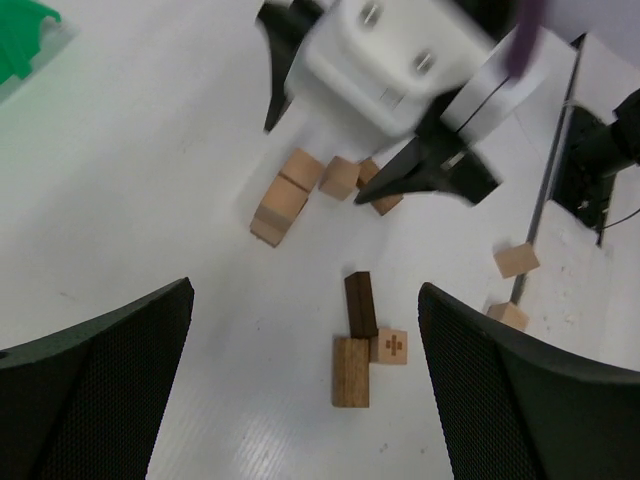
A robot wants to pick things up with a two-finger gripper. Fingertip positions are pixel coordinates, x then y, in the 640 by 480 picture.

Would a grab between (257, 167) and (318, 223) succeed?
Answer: Yes

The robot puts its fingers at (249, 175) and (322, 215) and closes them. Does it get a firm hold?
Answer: Yes

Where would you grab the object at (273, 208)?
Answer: [[259, 181], [310, 212]]

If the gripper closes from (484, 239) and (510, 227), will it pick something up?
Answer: No

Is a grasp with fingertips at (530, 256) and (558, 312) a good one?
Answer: No

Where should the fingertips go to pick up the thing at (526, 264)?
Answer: [[506, 242], [520, 281]]

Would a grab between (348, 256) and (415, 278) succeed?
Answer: No

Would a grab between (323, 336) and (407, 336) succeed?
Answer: Yes

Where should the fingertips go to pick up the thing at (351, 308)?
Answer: [[328, 309], [384, 316]]

